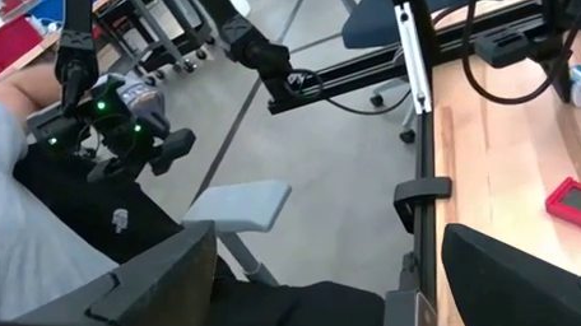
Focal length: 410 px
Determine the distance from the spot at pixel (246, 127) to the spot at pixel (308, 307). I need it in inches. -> Around 85.1 inches.
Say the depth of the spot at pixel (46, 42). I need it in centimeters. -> 277.5 centimeters or so.
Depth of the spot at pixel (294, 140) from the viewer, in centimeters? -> It's 234.1 centimeters away.
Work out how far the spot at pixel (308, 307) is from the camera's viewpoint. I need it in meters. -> 0.633 meters or so.
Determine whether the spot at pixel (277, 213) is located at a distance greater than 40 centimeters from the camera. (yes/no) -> Yes.
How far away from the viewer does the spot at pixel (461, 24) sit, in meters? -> Roughly 0.626 meters.
